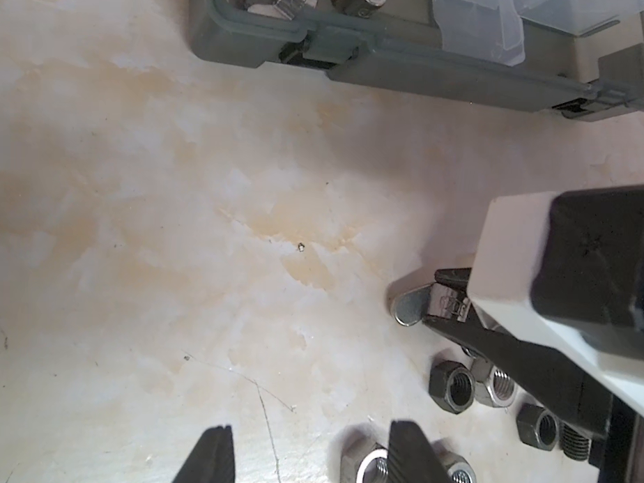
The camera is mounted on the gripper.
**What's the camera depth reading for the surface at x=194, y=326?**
The camera's distance to the surface at x=194, y=326 comes out to 0.192 m.

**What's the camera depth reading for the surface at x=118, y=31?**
From where the picture was taken, the surface at x=118, y=31 is about 0.180 m away.

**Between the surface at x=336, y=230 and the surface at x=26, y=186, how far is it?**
The distance separating the surface at x=26, y=186 and the surface at x=336, y=230 is roughly 0.132 m.

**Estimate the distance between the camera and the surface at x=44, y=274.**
The estimated depth of the surface at x=44, y=274 from the camera is 0.165 m.

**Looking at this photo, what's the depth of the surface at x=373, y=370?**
From the look of it, the surface at x=373, y=370 is 0.235 m from the camera.

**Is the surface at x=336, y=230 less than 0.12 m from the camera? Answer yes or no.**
no

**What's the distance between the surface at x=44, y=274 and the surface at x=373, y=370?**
Measured point to point, the surface at x=44, y=274 and the surface at x=373, y=370 are 0.150 m apart.

